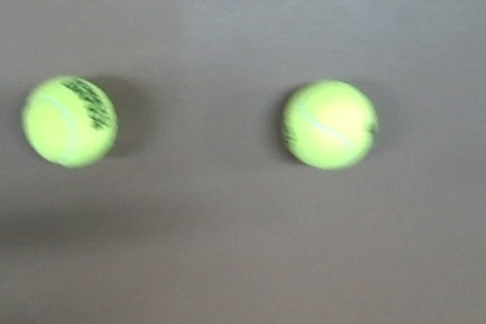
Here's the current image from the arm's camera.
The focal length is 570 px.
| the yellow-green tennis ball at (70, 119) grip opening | 6.9 cm |
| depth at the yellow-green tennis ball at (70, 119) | 40.9 cm |
